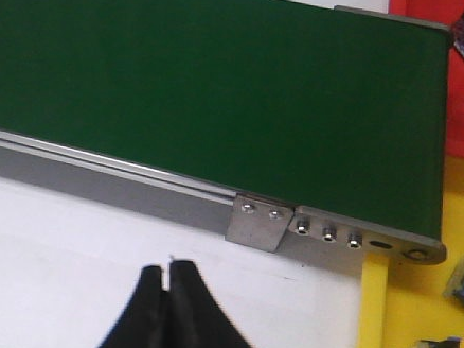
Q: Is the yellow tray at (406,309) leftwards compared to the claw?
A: No.
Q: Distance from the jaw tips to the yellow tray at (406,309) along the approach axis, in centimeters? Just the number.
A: 17.8
